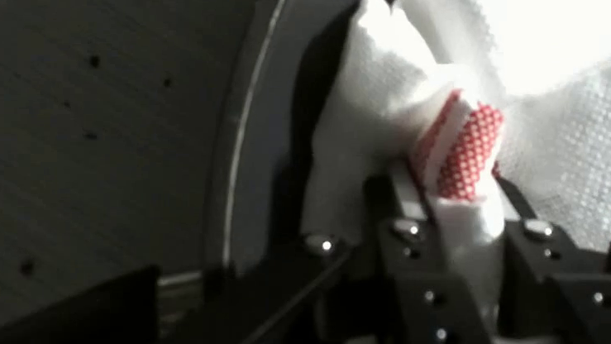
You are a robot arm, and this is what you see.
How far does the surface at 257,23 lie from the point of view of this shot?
It's about 13.3 cm away.
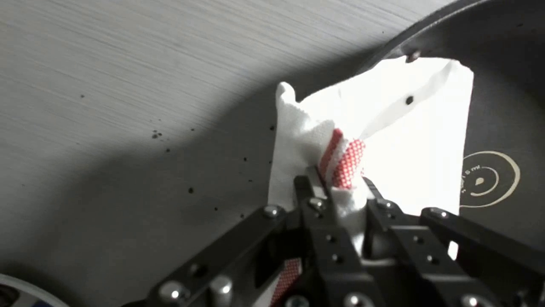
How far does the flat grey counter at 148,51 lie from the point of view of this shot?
It's about 25.3 cm away.
